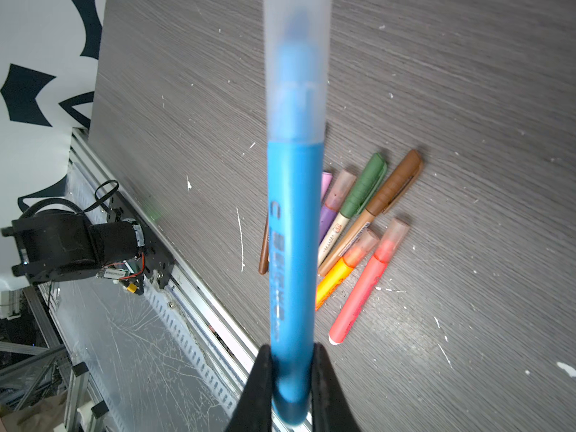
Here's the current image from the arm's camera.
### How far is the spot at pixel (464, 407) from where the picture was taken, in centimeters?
19.4 cm

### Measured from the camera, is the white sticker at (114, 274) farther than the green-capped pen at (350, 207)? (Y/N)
Y

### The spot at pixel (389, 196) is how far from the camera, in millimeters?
202 mm

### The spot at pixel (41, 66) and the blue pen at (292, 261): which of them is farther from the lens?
The spot at pixel (41, 66)

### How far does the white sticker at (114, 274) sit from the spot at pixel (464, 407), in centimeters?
48.5 cm

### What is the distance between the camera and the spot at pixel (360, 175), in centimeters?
21.5 cm

